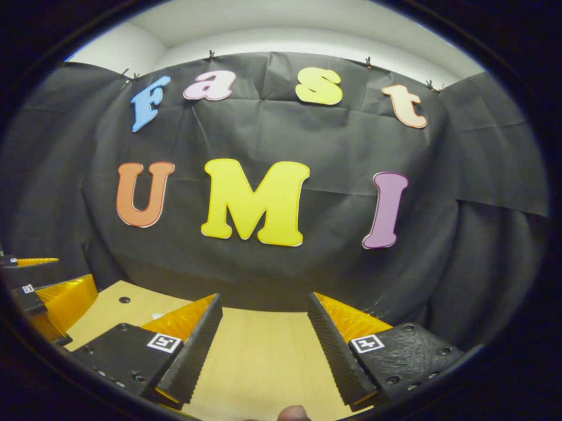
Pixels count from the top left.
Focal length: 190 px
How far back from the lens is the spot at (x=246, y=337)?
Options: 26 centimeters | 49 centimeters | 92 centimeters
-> 49 centimeters
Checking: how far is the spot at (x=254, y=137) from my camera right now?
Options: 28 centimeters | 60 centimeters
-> 60 centimeters
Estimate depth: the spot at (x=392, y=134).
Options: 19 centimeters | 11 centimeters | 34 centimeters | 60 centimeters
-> 60 centimeters
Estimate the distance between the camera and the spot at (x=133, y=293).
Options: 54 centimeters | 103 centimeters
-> 54 centimeters
